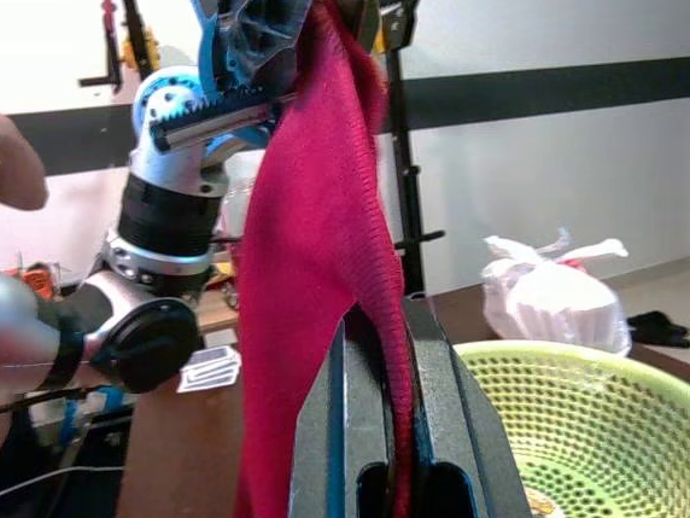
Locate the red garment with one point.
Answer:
[319, 204]

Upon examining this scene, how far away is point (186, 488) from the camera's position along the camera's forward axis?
51.4 cm

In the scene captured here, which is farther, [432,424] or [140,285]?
[140,285]

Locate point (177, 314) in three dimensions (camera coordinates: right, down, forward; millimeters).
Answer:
(-106, 35, 305)

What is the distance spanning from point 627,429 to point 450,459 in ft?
1.557

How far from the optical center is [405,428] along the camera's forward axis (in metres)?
0.070

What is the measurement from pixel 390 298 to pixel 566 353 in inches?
19.79

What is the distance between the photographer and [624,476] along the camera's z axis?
42.8 centimetres

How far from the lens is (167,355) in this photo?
0.309 meters

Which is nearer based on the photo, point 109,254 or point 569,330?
point 109,254

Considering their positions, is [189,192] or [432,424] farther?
[189,192]

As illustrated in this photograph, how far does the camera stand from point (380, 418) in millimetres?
68

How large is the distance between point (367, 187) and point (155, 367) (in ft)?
0.857

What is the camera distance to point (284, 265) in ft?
0.422

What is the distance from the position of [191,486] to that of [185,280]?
0.312m

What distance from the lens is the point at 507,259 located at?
2.274 feet

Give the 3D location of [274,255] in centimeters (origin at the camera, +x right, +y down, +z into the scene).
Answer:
(-2.0, -0.1, 13.6)

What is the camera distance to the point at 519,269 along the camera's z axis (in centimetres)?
68.4
